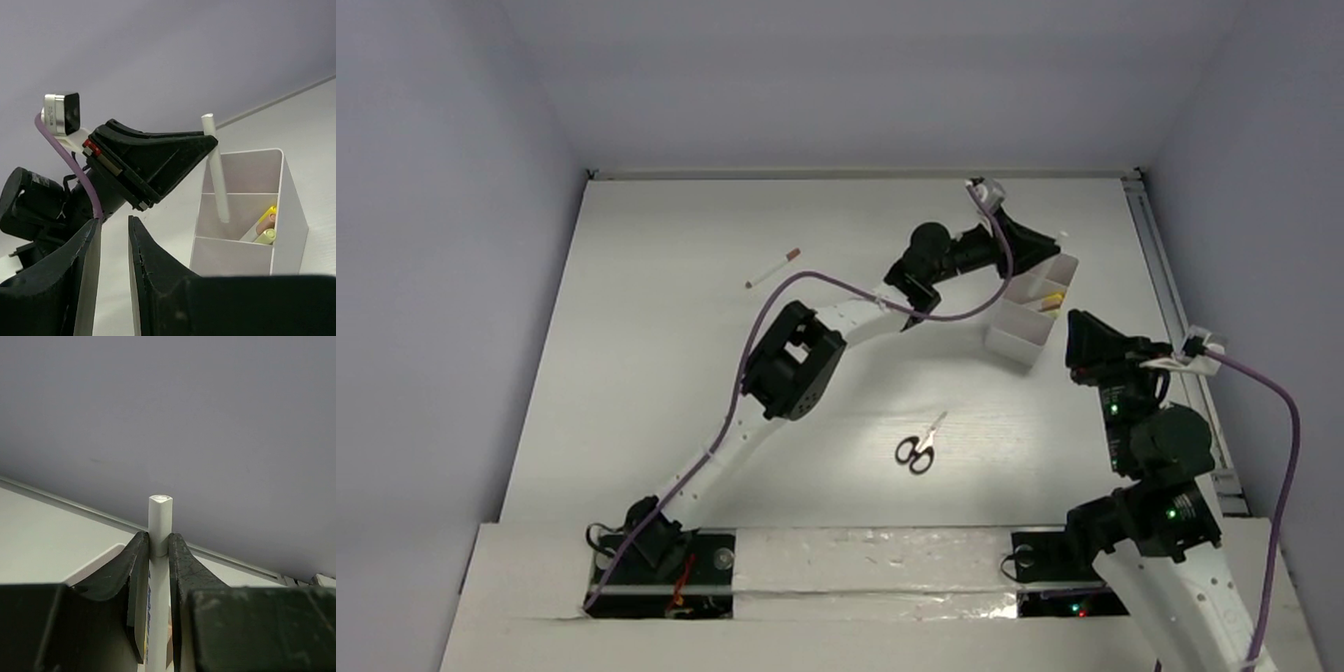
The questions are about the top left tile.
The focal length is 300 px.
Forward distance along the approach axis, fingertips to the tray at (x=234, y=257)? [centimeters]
7.8cm

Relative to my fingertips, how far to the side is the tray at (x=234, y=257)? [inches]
Right: 5.2in

